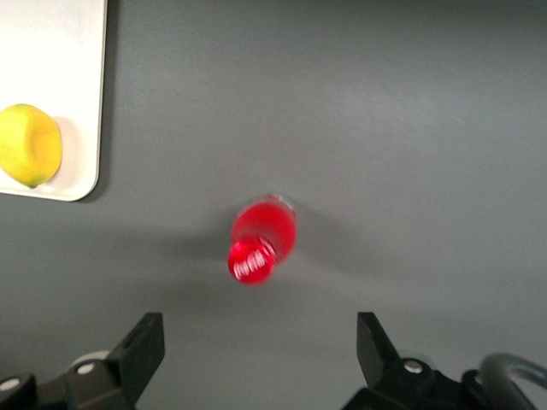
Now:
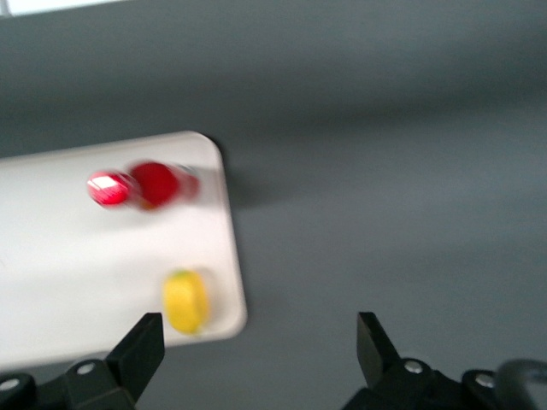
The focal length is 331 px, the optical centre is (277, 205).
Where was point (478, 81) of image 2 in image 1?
out of view
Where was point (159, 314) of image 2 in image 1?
on the gripper
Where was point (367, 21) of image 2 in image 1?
out of view
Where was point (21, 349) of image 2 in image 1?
out of view
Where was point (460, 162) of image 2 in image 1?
[395, 68]
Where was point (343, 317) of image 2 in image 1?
[208, 219]
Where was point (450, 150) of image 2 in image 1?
[387, 50]
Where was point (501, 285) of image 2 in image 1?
[405, 234]
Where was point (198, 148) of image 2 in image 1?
out of view
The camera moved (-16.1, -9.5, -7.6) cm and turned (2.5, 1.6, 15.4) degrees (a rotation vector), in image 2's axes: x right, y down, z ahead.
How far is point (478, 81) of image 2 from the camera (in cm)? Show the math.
In image 1: out of view, so can't triangulate
Estimated depth ≈ 40.8 cm
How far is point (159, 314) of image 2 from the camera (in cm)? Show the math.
In image 1: it moves with the camera, so can't triangulate
Estimated depth ≈ 13.8 cm
